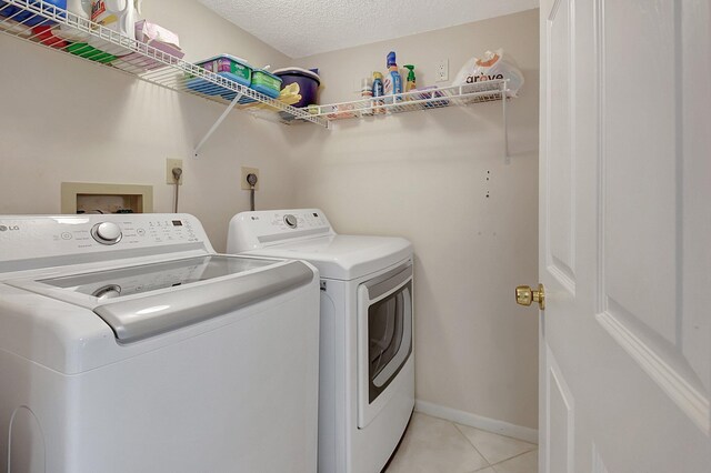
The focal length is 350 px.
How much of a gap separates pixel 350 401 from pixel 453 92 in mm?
1523

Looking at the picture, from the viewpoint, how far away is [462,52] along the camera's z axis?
196 cm

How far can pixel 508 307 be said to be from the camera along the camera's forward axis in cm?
190

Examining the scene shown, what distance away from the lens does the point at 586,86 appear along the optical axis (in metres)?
0.58

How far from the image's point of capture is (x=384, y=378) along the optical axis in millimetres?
1617

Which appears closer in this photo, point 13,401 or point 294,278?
point 13,401

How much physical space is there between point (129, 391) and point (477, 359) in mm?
1775

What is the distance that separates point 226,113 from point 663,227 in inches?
66.0

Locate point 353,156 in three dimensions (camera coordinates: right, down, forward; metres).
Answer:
(-0.01, -0.51, 2.25)

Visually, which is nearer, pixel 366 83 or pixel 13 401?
pixel 13 401

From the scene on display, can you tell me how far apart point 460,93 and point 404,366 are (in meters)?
1.43

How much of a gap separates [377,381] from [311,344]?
1.70 ft

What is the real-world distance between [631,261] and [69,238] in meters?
1.32

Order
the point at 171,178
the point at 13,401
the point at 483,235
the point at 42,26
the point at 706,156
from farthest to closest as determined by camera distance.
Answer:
1. the point at 483,235
2. the point at 171,178
3. the point at 42,26
4. the point at 13,401
5. the point at 706,156

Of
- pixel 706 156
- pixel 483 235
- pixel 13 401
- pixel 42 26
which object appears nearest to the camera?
pixel 706 156

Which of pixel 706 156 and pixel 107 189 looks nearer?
pixel 706 156

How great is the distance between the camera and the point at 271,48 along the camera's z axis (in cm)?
225

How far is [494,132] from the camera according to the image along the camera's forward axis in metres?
1.90

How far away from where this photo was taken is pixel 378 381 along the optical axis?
1.55 m

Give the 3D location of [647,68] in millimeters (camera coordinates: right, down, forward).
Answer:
(312, -180, 378)

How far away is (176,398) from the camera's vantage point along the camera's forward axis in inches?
28.5

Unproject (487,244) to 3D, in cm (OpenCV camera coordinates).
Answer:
(72, 5, 194)

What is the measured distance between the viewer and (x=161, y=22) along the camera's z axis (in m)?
1.54
